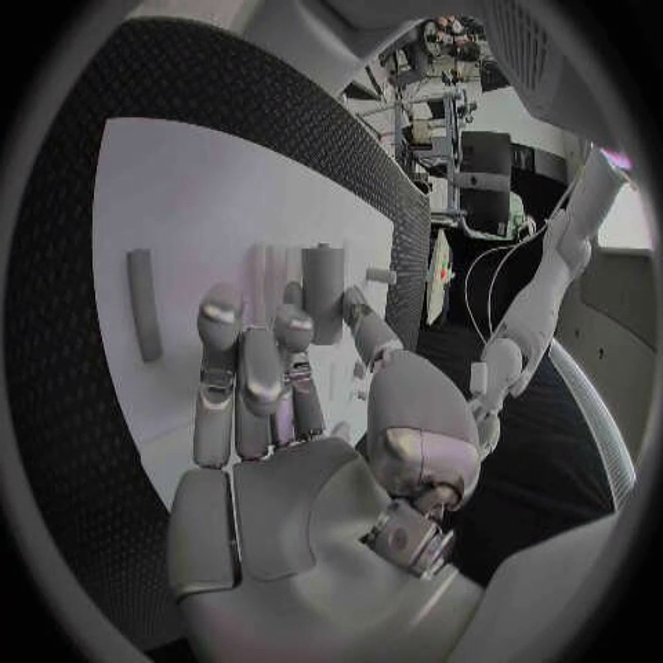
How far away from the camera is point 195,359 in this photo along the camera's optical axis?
0.364 ft

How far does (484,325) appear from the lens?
1.93 meters

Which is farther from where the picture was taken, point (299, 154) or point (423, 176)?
point (423, 176)

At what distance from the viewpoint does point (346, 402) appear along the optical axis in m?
0.29

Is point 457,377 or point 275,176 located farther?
point 457,377

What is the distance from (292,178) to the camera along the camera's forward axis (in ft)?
0.45

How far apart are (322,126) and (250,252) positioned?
0.453 ft

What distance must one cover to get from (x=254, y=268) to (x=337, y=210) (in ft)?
0.36

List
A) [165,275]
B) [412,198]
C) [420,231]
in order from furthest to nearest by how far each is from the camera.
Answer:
[420,231], [412,198], [165,275]

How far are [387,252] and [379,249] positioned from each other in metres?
0.04

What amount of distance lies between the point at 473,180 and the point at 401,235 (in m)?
0.97

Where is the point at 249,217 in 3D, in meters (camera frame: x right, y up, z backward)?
(-0.058, 0.067, -0.120)

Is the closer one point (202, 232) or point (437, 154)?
point (202, 232)

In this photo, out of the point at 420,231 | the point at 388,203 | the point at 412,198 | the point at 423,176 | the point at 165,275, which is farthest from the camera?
the point at 423,176

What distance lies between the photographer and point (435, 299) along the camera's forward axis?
4.719ft

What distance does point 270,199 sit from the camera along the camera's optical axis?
0.13 meters

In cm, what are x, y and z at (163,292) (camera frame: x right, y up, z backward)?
(-10.2, 1.9, -8.7)

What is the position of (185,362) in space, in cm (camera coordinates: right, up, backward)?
(-9.9, -1.8, -10.6)

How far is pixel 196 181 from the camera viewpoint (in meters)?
0.09

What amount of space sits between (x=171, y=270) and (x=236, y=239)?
0.05 metres

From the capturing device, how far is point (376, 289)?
0.29 m

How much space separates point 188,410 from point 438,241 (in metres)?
1.54

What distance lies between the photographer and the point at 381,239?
281 mm
